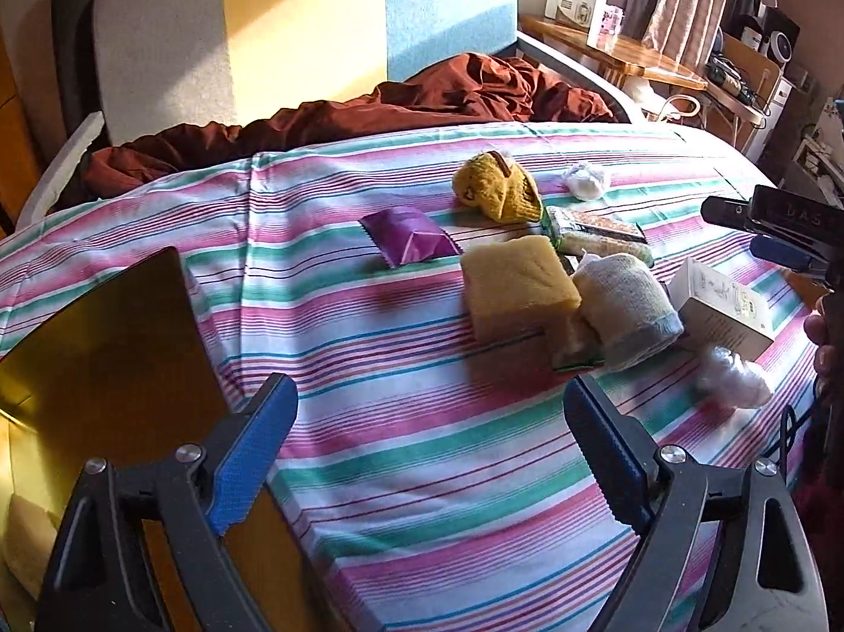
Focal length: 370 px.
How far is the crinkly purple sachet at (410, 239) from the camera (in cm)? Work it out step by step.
Physical size ~ 4.3 cm
Opposite edges: (404, 206), (415, 263)
Size in the image = sqrt((415 - 404)**2 + (263 - 206)**2) = 58 px
Distance from the camera = focal length * physical size / size in the image = 370 * 4.3 / 58 = 27.4 cm
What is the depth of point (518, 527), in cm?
15.8
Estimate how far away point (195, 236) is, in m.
0.280
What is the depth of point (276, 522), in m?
0.153
